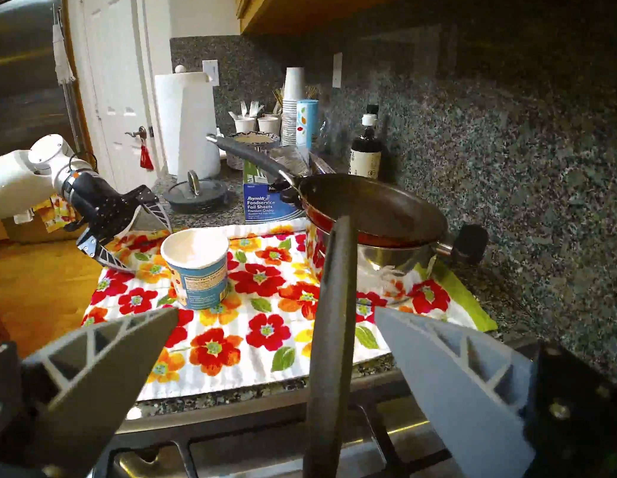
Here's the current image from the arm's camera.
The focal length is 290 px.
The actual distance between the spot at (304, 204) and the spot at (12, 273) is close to 257.0 cm.
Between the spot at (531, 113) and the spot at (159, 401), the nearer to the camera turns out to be the spot at (159, 401).
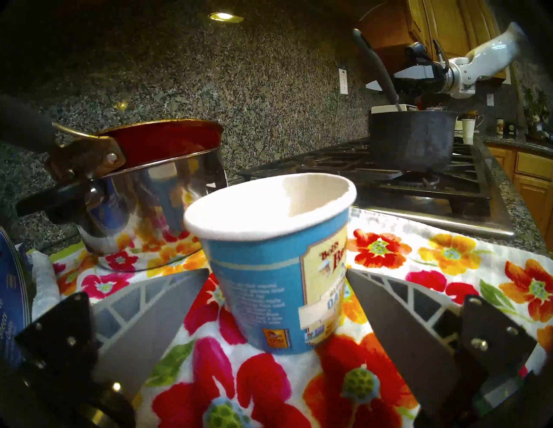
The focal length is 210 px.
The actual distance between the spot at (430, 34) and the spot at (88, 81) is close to 195.5 cm.
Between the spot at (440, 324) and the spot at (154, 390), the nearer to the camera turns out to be the spot at (440, 324).
